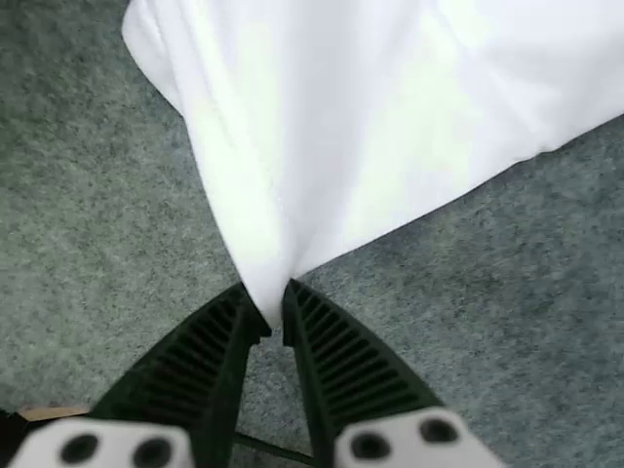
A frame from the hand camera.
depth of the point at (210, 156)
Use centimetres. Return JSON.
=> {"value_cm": 15.0}
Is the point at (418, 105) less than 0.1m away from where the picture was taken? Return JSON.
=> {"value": false}
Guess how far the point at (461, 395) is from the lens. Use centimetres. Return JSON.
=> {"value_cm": 21.7}
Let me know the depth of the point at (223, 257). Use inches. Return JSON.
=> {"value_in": 7.5}
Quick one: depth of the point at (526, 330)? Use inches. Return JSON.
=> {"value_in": 8.1}
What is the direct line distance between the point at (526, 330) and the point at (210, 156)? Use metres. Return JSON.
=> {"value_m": 0.161}
